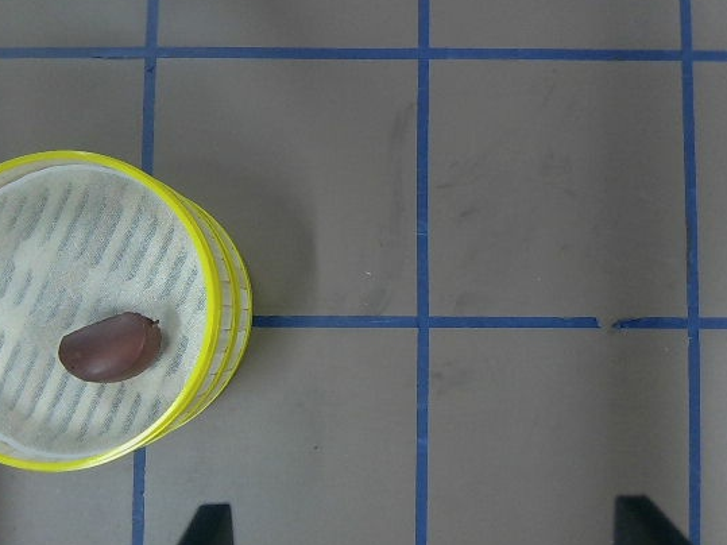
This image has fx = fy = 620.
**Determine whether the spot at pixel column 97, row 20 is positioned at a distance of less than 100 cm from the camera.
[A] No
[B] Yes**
B

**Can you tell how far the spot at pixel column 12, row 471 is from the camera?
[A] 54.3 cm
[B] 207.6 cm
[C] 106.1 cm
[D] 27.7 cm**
A

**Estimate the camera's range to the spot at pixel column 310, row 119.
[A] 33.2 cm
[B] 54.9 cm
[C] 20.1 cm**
B

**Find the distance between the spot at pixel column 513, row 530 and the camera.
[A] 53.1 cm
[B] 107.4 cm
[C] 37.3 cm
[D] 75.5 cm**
A

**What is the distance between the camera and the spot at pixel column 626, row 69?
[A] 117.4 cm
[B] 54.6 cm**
B

